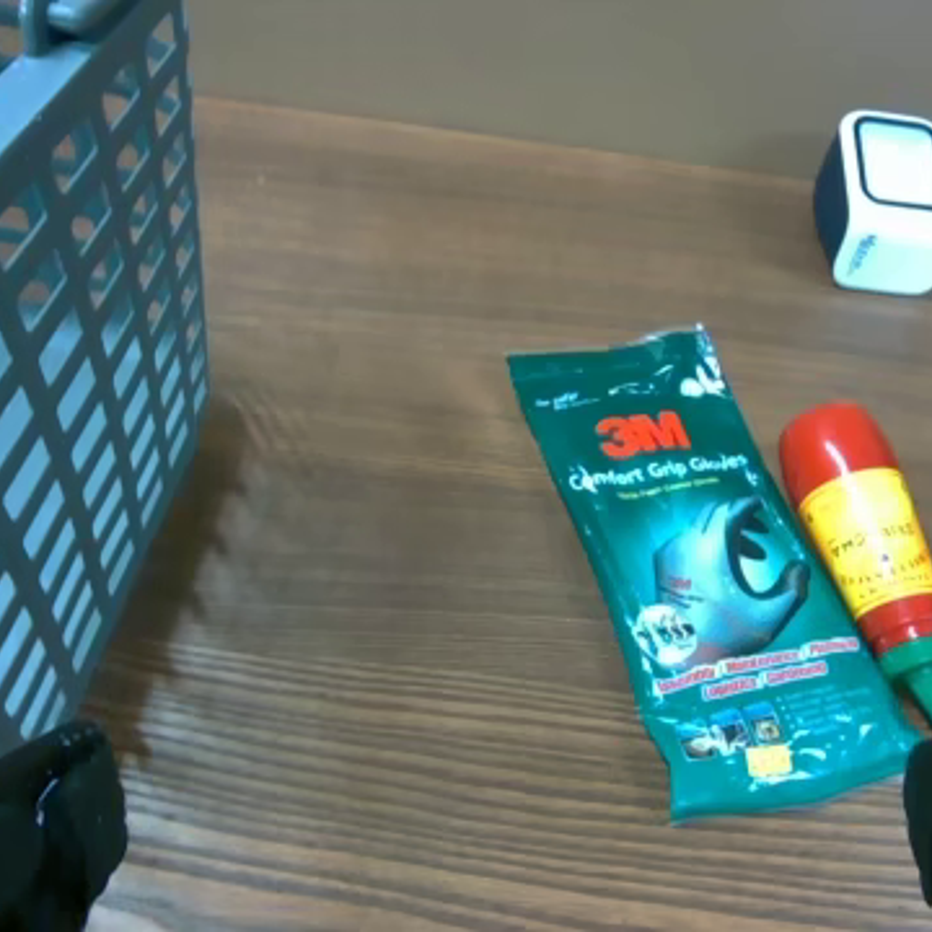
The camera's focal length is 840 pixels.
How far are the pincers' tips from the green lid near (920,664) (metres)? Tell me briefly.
0.374 metres in a straight line.

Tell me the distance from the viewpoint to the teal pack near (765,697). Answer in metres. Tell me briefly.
Close to 0.398 metres.

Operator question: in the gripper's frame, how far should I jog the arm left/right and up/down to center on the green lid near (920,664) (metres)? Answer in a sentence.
Aligning the claw with the green lid near (920,664) in the tool frame takes 0.192 metres right and 0.195 metres down.

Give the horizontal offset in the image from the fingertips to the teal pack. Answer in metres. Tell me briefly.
Probably 0.112 metres right.

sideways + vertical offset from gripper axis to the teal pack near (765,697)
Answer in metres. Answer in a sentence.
Move the gripper 0.112 metres right and 0.201 metres down.

